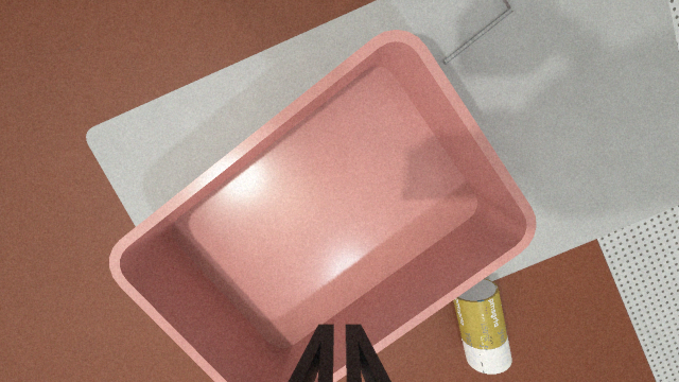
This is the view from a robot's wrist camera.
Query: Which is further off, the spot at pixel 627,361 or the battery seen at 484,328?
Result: spot at pixel 627,361
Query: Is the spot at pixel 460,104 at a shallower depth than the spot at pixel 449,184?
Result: Yes
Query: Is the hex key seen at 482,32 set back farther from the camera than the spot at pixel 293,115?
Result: Yes
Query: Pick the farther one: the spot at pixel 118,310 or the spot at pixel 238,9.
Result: spot at pixel 118,310
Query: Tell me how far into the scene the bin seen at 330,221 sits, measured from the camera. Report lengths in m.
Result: 0.236
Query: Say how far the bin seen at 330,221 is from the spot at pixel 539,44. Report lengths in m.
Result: 0.195
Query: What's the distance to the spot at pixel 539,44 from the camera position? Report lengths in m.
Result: 0.221
